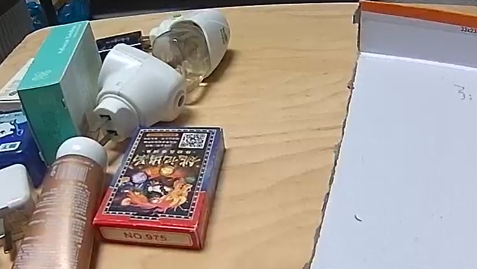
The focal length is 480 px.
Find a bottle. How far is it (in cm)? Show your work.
Position in the image: (192, 41)
Edge pixels: (173, 17), (216, 66)
Span in the image = √((216 − 173)² + (66 − 17)²) = 65 px
Physical span ≈ 5.4 cm
Depth = focal length × physical span / span in the image = 480 × 5.4 / 65 = 39.9 cm
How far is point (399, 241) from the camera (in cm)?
23.6
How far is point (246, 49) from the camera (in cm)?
42.7
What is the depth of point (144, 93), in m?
0.32
